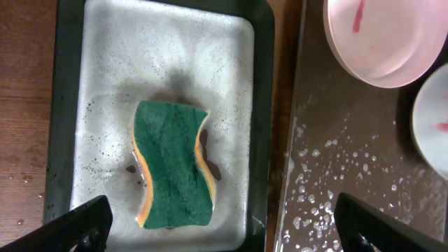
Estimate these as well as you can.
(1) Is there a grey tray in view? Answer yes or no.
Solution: Yes
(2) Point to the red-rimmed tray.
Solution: I don't see any red-rimmed tray in this image.
